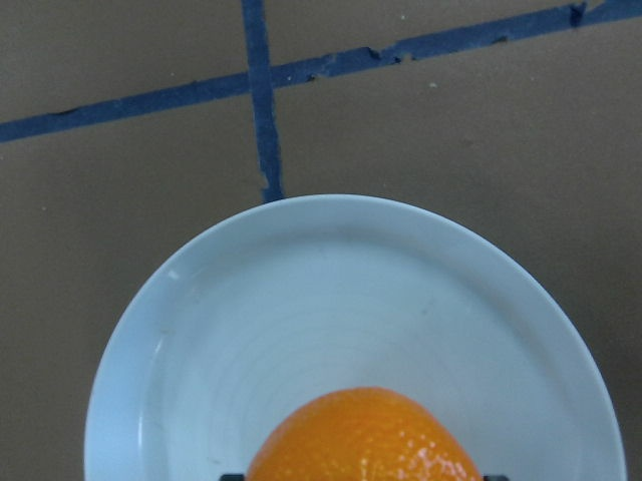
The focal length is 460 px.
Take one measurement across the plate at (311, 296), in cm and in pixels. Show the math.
Physical span ≈ 16.6 cm
Opposite edges: (111, 337), (579, 337)
Apparent span = 579 - 111 = 468 px
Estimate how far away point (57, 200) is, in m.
0.214
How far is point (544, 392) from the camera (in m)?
0.161
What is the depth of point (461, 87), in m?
0.182
